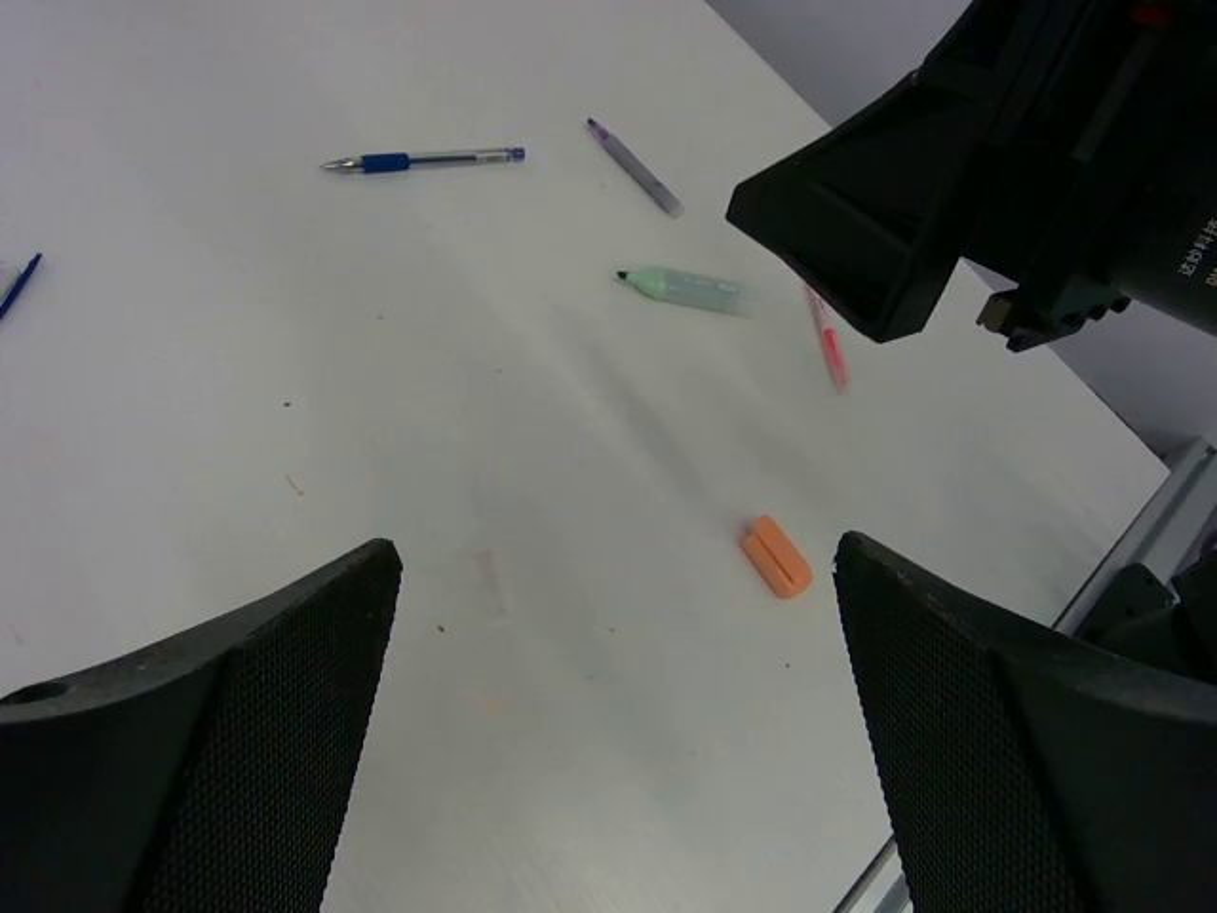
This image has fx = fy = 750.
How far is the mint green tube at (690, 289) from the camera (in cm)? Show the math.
Physical size ≈ 8.7 cm
Opposite edges: (618, 274), (741, 300)
Apparent size = √((741 - 618)² + (300 - 274)²) = 126 px
Depth = focal length × physical size / apparent size = 750 × 8.7 / 126 = 51.8 cm
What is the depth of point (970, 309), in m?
0.616
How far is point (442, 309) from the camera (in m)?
0.431
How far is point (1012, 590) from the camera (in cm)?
47.1
